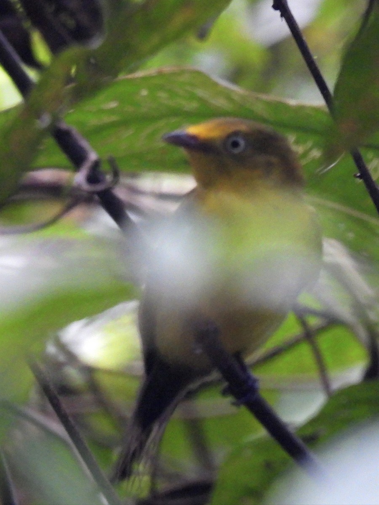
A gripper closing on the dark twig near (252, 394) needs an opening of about 0.005 meters.
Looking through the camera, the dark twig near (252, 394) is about 0.261 meters away.
